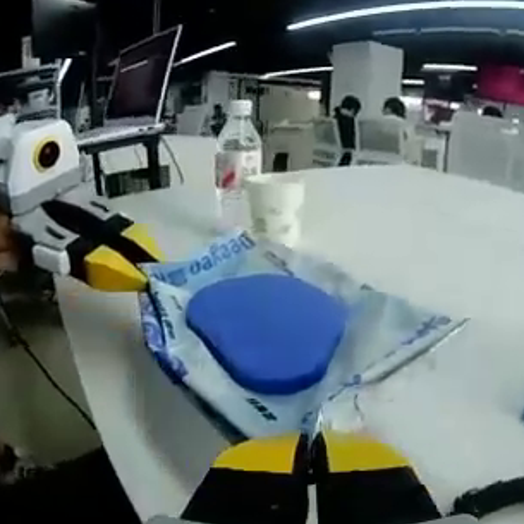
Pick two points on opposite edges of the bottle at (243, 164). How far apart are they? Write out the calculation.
True size ≈ 6.0 cm
Edge pixels: (215, 164), (262, 164)
Apparent size = 262 - 215 = 47 px
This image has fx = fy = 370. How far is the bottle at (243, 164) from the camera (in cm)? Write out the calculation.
Distance = focal length × true size / apparent size = 370 × 6.0 / 47 = 47.2 cm
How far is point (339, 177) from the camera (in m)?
0.941
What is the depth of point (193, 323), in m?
0.198
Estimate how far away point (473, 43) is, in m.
3.921
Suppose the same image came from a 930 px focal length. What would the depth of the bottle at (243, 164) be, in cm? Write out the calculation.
Distance = focal length × true size / apparent size = 930 × 6.0 / 47 = 118.7 cm
